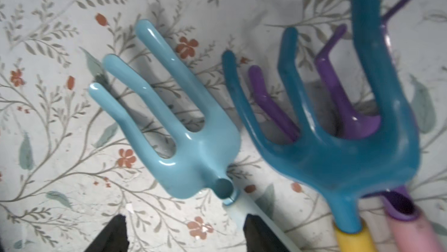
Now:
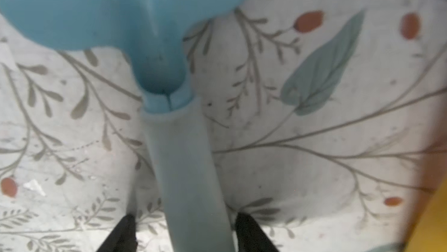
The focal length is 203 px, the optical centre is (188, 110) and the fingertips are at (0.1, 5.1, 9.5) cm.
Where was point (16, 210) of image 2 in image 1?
out of view
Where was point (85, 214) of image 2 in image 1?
out of view
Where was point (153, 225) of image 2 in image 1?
out of view
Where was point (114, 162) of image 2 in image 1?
out of view
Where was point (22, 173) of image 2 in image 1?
out of view
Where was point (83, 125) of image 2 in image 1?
[159, 235]
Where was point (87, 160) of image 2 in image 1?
out of view
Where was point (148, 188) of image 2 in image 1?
out of view
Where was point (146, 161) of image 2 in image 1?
out of view
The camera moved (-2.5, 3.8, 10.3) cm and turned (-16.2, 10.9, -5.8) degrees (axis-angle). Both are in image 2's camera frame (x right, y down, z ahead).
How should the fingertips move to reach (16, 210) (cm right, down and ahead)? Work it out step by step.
Match in image 1: out of view, so can't triangulate
Depth: about 9.6 cm
Right of the camera: about -8.1 cm
Down from the camera: about 4.4 cm
From the fingertips = (right, down, depth) - fingertips = (-8.1, 4.4, 9.6) - (0.1, 5.1, 9.5) = (-8.2, -0.7, 0.1) cm
Is that point where the fingertips would close? no
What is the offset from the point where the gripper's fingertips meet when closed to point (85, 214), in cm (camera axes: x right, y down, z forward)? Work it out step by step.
Match in image 1: out of view, so can't triangulate
Depth: about 9.6 cm
Right of the camera: about -4.9 cm
Down from the camera: about 4.6 cm
From the fingertips = (right, down, depth) - fingertips = (-4.9, 4.6, 9.6) - (0.1, 5.1, 9.5) = (-5.0, -0.5, 0.1) cm
Is that point where the fingertips would close? maybe
